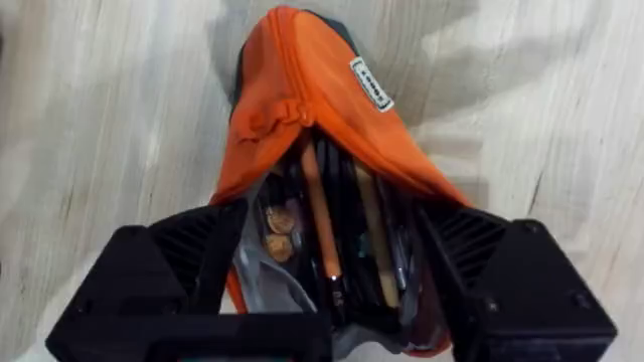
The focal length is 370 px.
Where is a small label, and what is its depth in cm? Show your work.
Location: (374, 91)
Opposite edges: (353, 61), (388, 109)
Span in the image = sqrt((388 - 353)^2 + (109 - 61)^2) = 59 px
Actual span: about 3.3 cm
Distance = focal length * actual span / span in the image = 370 * 3.3 / 59 = 20.7 cm
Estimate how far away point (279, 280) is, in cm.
21.2
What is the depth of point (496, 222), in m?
0.170
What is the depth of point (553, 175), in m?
0.260
